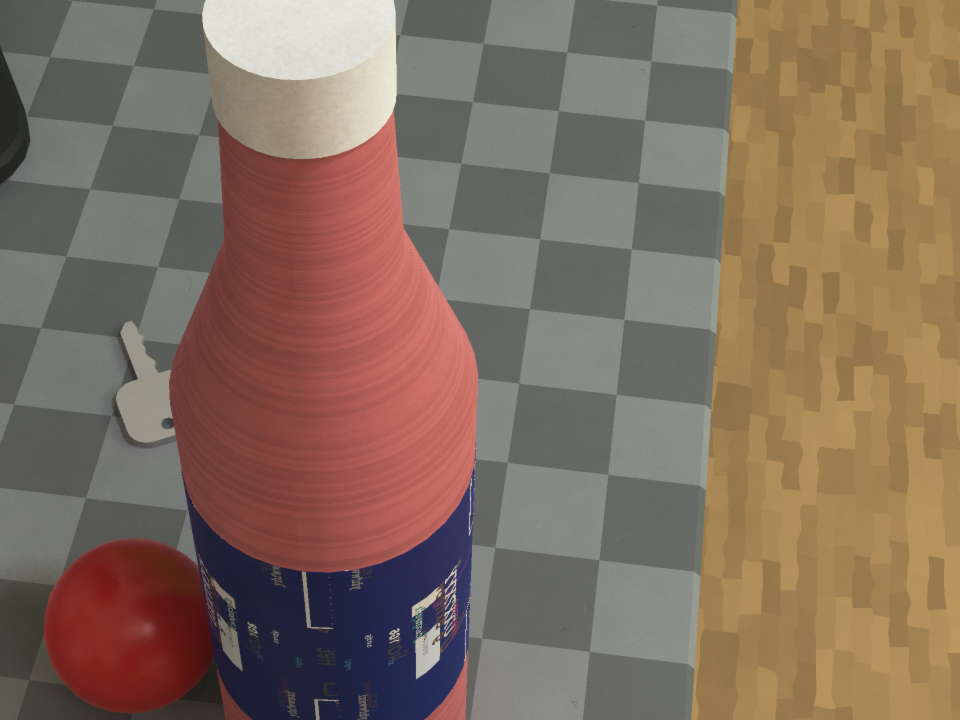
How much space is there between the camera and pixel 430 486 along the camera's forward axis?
35.7cm

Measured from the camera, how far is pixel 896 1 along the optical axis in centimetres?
157.1

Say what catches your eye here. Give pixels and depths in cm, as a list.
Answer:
- bottle [324,388]: 33.4 cm

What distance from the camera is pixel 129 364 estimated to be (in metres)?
0.541

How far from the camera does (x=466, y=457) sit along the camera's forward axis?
36.9 cm

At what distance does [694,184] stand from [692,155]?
13 mm

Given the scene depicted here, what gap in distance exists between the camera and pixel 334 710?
1.345ft

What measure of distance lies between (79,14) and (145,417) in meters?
0.175

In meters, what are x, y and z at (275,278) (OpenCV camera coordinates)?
(-0.035, -0.014, 0.320)

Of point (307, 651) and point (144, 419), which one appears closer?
point (307, 651)

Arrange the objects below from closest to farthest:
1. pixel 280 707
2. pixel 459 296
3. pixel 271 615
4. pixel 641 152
pixel 271 615, pixel 280 707, pixel 459 296, pixel 641 152

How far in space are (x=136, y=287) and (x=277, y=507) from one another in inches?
8.86

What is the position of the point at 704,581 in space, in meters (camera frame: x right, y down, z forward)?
(0.145, 0.143, 1.216)

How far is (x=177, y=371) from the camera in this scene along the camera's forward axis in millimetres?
358

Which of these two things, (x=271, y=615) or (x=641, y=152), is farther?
(x=641, y=152)

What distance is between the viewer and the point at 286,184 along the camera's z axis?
0.992 feet

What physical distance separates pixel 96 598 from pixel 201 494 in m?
0.094

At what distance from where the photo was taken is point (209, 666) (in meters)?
0.481
